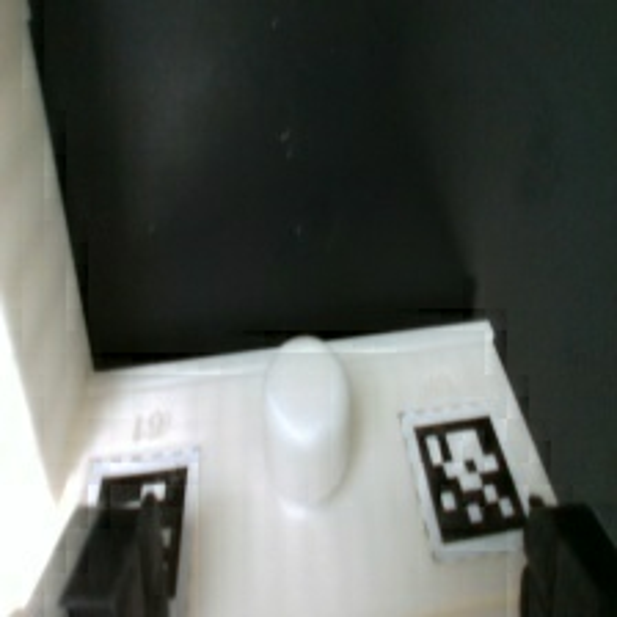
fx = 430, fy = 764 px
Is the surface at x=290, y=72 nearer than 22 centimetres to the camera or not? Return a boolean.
True
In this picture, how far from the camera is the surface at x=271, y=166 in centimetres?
10.7 centimetres.
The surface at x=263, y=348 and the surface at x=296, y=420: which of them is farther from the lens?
The surface at x=263, y=348.
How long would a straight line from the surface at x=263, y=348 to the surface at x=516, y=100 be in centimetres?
7.5 centimetres.
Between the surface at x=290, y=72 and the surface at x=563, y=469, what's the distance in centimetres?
12.3 centimetres.
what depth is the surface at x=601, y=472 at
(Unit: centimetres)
15.5 centimetres.
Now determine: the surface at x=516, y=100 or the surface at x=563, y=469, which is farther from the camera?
The surface at x=563, y=469.
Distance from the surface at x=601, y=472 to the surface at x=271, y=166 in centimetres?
13.4 centimetres.
